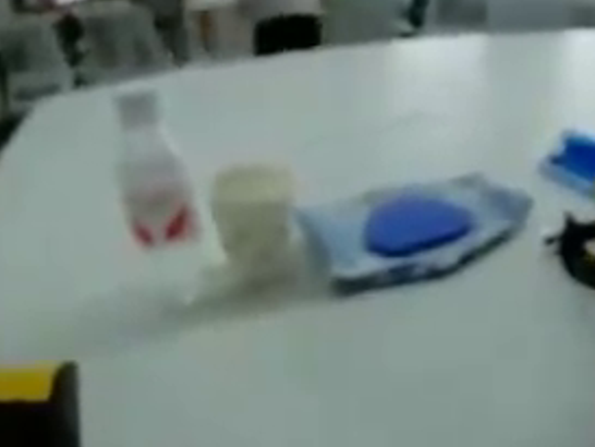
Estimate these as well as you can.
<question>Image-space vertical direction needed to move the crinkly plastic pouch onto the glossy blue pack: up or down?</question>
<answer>Up</answer>
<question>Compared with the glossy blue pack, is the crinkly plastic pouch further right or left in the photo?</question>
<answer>Left</answer>
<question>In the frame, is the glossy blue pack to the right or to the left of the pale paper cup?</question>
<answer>Right</answer>
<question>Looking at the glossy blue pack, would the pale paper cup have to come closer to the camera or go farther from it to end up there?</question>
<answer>Farther</answer>
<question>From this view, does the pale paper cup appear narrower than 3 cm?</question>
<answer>No</answer>
